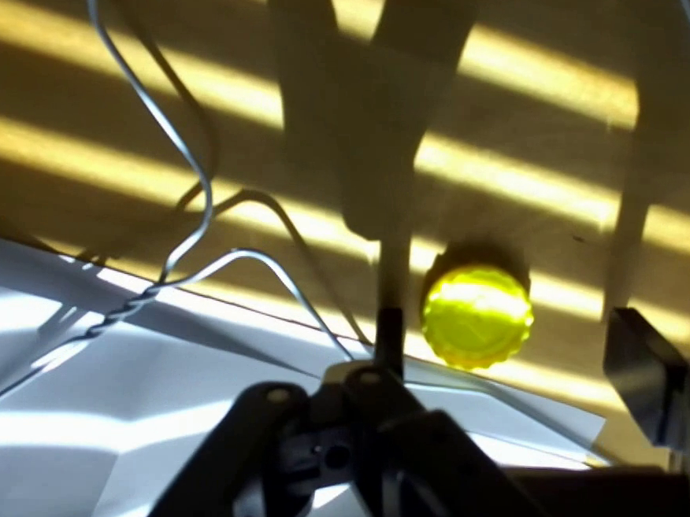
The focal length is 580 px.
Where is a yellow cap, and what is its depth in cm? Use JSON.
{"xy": [476, 308], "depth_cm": 16.0}
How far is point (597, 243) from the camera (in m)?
0.163
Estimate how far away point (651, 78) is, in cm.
14.8
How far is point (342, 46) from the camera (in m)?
0.139
